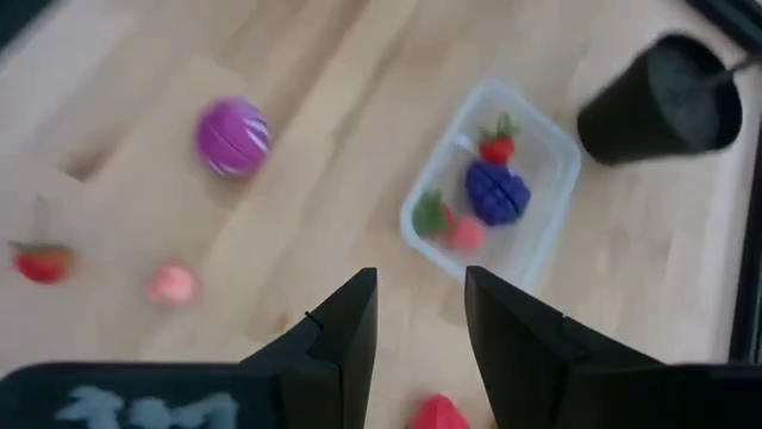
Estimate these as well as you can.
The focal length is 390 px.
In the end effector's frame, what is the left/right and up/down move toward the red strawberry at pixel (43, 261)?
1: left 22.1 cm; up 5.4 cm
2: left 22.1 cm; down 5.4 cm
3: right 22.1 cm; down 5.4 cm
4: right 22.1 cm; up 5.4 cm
2
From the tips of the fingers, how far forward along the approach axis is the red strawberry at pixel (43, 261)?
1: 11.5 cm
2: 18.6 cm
1
